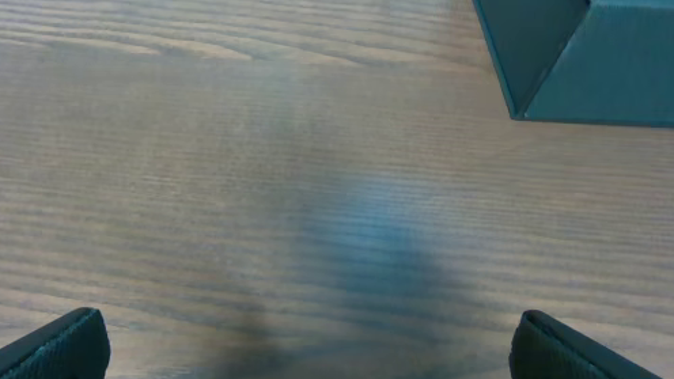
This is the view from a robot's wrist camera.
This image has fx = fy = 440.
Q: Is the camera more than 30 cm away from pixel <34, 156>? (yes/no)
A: No.
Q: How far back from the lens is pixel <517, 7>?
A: 28.0 cm.
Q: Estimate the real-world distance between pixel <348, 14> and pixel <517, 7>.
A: 11.4 cm.
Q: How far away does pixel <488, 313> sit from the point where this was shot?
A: 21.2 cm.
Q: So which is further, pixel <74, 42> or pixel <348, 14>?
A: Pixel <348, 14>.
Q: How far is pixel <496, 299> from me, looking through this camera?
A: 21.6 cm.
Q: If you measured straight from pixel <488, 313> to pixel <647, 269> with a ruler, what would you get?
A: 9.1 cm.
